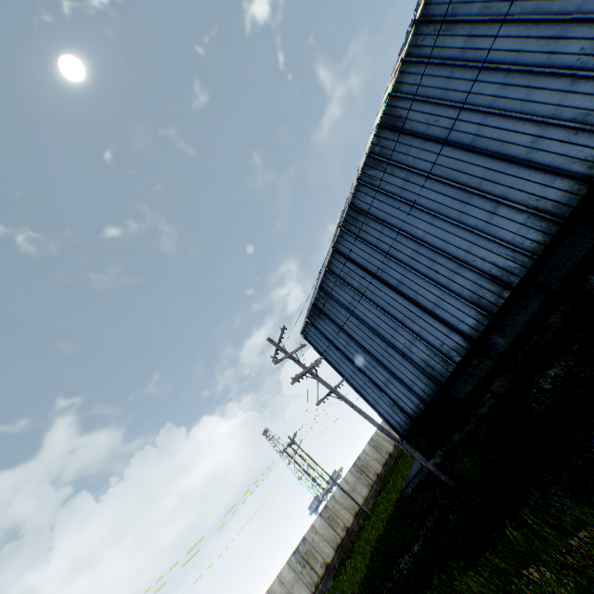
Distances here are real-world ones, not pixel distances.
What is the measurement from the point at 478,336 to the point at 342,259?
8.72 metres

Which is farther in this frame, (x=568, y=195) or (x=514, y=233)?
(x=514, y=233)

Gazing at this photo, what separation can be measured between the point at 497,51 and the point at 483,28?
1.22 metres

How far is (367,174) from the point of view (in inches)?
658

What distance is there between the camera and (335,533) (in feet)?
90.0

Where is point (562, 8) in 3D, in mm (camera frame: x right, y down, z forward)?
(9100, -9862, 10164)

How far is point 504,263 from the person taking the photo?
40.4 ft

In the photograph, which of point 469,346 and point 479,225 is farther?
point 469,346

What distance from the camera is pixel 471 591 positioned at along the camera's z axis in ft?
20.4

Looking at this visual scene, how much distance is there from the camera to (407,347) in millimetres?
16094

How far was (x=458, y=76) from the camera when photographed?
12.8 metres

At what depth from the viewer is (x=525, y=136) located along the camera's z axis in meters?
11.3

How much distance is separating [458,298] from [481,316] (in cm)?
120

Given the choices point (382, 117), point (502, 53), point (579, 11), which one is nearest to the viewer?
point (579, 11)

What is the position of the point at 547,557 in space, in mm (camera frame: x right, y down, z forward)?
(4079, 4246, 4844)

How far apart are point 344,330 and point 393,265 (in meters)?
5.50

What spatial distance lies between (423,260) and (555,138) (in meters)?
6.41

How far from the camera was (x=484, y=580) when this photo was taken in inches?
224

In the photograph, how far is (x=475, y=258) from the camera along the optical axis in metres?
13.1

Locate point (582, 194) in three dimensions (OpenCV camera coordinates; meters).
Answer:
(9.94, -3.57, 10.34)

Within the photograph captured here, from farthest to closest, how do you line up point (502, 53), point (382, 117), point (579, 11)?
point (382, 117), point (502, 53), point (579, 11)

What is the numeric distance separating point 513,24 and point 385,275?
1101cm
